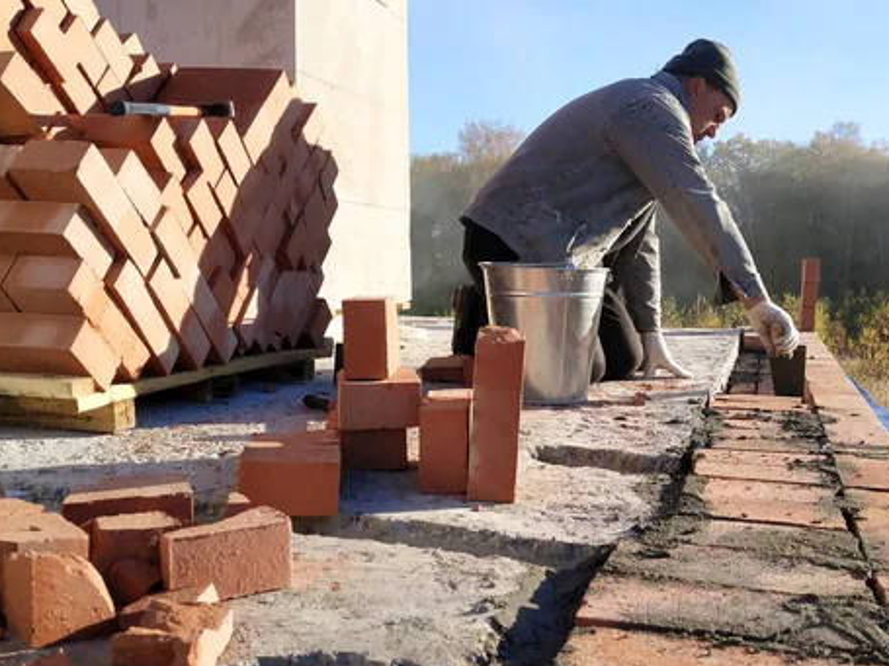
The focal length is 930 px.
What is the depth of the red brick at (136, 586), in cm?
160.1
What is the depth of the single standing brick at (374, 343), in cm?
241.6
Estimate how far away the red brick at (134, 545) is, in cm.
165.8
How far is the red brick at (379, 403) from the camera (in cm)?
237.5
